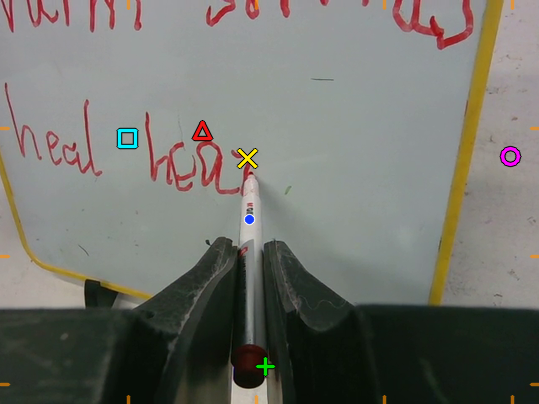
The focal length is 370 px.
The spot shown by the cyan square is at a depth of 240 mm.
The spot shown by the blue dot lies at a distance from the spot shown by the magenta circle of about 259 mm.
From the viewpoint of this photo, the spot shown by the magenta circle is 309 mm away.
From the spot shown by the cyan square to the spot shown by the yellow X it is 89 mm.
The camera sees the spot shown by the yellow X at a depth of 212 mm.
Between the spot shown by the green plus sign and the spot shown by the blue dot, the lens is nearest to the spot shown by the green plus sign.
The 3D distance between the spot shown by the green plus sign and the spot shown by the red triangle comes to 153 mm.
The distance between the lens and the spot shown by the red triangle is 217 mm.
